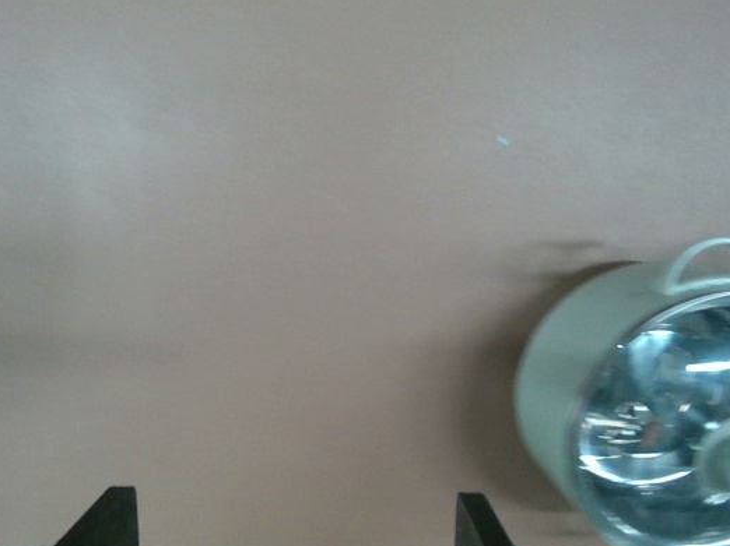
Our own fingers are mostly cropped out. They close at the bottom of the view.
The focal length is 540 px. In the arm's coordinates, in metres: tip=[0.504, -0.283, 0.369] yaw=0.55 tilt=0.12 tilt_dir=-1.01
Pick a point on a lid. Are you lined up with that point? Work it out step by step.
Lid: pixel (673, 446)
Where the gripper would land: (320, 301)
Offset right in the picture ≈ 0.313 m
Offset up in the picture ≈ -0.124 m
Picture right, in the arm's axes = (cos(yaw), sin(yaw)) = (cos(0.55), sin(0.55)) = (0.853, 0.523)
Picture up, in the arm's axes = (-sin(yaw), cos(yaw)) = (-0.523, 0.853)
Move = offset right × picture right + offset up × picture up = 0.313 × (0.853, 0.523) + (-0.124) × (-0.523, 0.853) = (0.332, 0.058) m
Goal = tip + move = (0.504, -0.283) + (0.332, 0.058) = (0.836, -0.225) m
Distance to move = √(0.332² + 0.058²) = 0.337 m
Lined up (within 0.02 m)? 0.337 ≥ 0.02, so no
